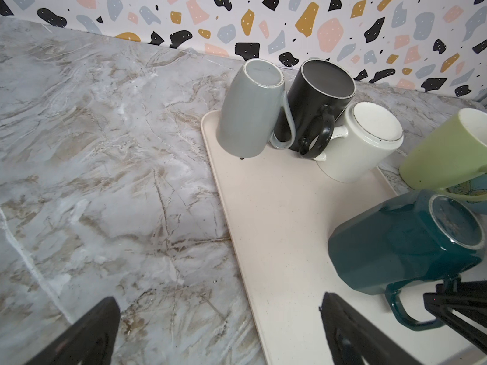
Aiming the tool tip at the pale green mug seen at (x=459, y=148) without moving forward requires 31.1 centimeters to the right and 1.3 centimeters up.
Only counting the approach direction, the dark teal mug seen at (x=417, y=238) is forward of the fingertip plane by 7.0 centimeters.
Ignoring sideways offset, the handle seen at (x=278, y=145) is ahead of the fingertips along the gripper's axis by 24.6 centimeters.
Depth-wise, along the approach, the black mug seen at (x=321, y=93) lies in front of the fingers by 20.9 centimeters.
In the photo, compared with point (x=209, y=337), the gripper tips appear higher.
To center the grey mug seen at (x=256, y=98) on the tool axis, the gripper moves 4.0 centimeters to the right and 7.0 centimeters up.
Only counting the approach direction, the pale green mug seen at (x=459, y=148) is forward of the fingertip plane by 19.9 centimeters.
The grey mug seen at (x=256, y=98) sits 23.4 centimeters from the camera.
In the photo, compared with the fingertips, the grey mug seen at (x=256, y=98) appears higher.
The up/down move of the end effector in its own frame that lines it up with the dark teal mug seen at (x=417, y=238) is 2.1 centimeters down.
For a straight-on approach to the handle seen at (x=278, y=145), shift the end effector 8.8 centimeters to the right and 0.4 centimeters up.
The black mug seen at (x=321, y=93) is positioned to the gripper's right.
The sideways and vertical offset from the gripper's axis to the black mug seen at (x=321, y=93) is 12.1 centimeters to the right and 7.4 centimeters up.
